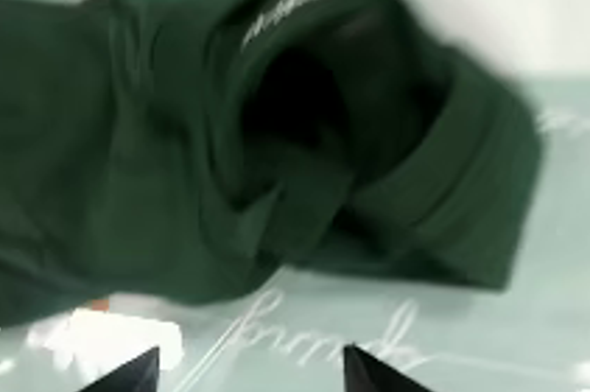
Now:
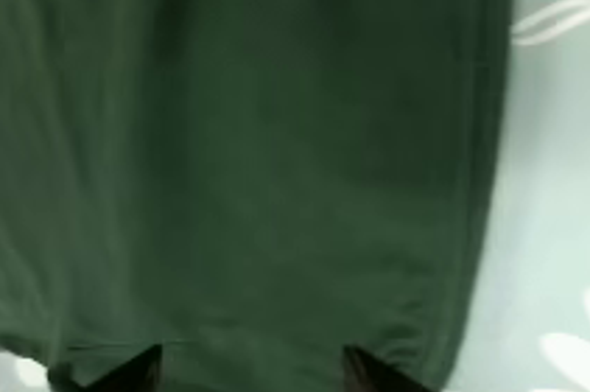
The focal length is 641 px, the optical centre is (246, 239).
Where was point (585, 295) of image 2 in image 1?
out of view
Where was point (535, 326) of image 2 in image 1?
[586, 318]
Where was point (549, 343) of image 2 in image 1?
out of view
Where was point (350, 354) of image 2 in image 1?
on the gripper
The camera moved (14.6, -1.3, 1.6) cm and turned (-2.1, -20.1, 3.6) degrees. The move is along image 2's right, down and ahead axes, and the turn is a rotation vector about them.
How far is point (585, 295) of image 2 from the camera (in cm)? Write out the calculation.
In image 1: out of view, so can't triangulate
Depth: about 17.9 cm
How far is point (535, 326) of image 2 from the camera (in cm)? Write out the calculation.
In image 1: (586, 318)
Lens distortion: small
With the camera's turn undone = (586, 318) rotated by (2.1, 20.1, -3.6) degrees = (962, 279)
Shift in x = 962 - 535 = 427 px
Pixels from centre = 962 - 246 = 716 px
Depth = (focal length * move right - pixels from centre * move ahead) / shift = (641 * 14.6 - 716 * 1.6) / 427 = (9358.6 - 1145.6) / 427 = 8213 / 427 = 19.2 cm
